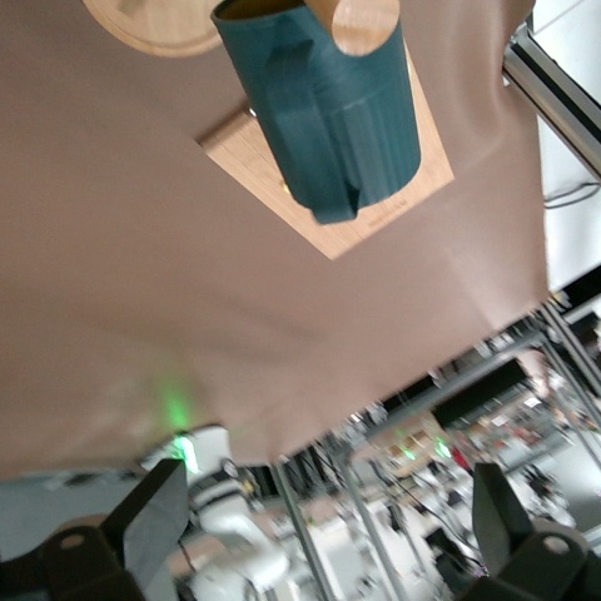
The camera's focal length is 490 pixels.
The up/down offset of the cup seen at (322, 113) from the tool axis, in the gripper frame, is 13.7 cm up.
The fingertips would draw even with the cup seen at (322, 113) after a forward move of 4.5 cm.
